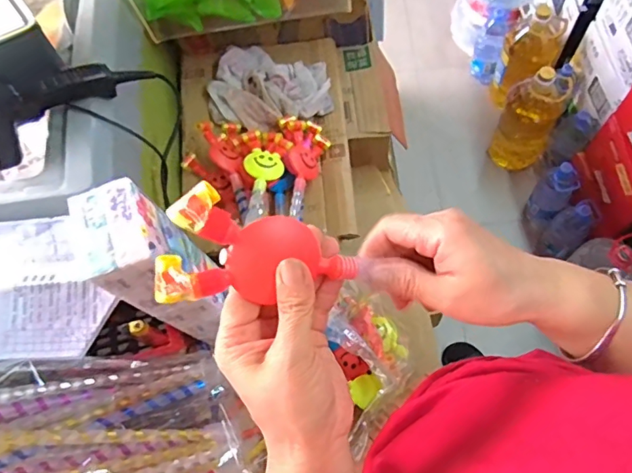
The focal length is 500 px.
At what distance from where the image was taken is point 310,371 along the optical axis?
279 mm

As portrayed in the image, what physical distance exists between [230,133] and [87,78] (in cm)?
25.1

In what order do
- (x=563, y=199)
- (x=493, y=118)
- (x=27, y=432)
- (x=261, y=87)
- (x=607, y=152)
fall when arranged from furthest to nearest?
(x=493, y=118) → (x=563, y=199) → (x=607, y=152) → (x=261, y=87) → (x=27, y=432)

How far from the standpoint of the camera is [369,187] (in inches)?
34.20

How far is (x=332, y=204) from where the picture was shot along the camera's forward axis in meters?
0.78

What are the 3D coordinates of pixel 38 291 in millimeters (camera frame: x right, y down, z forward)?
(-271, 58, 540)

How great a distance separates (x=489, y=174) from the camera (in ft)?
5.00

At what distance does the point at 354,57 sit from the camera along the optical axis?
919 millimetres

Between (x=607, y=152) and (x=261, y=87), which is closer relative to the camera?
(x=261, y=87)

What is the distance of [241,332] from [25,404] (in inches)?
13.22

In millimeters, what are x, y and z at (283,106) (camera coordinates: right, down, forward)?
(-43, -201, 806)

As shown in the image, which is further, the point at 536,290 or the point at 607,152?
the point at 607,152

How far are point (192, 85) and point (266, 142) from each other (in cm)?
21.8

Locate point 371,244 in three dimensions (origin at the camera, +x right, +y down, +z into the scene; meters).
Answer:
(0.039, 0.006, 0.327)

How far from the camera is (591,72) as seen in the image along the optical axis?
4.396 ft

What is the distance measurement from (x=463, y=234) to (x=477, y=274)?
0.084 feet

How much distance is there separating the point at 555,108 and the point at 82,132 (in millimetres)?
1181

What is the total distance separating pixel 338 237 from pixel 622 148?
825 millimetres

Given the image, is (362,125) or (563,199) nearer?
(362,125)

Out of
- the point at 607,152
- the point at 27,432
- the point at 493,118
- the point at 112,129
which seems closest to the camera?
the point at 27,432

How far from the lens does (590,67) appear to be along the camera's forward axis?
134.1 centimetres

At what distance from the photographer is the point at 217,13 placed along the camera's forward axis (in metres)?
0.80

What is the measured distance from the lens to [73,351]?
0.52 meters
